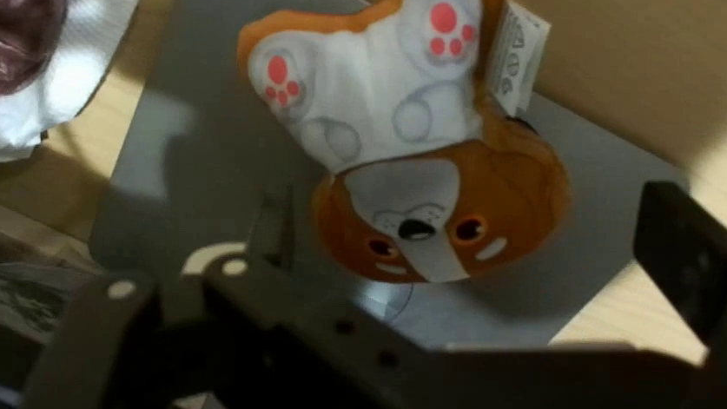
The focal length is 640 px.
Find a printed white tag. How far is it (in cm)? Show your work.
Pixel: (521, 35)
Edge pixels: (501, 106), (528, 11)
Span in the image = √((528 - 501)² + (106 - 11)²) = 99 px
True span ≈ 3.4 cm
Depth = focal length × true span / span in the image = 640 × 3.4 / 99 = 22.0 cm
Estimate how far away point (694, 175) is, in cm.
29.0
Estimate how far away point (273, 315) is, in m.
0.096
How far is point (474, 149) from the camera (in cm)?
22.4
